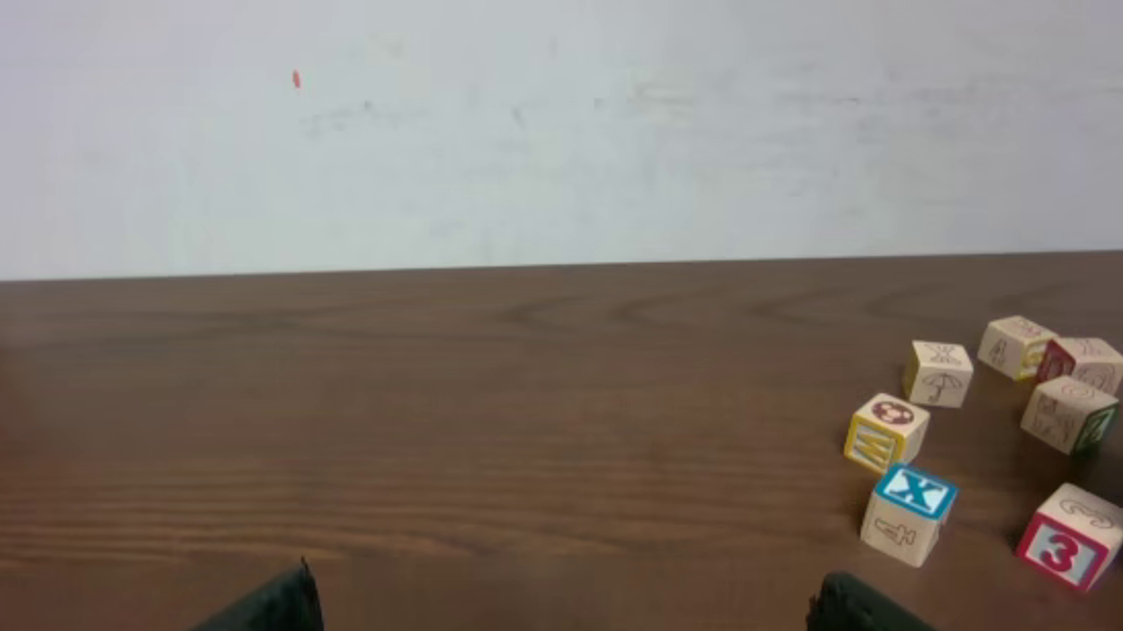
Wider than 0.07 m? I mean the wooden block at (886, 429).

no

How much distance separates the camera from the wooden block at (886, 429)?

around 0.34 m

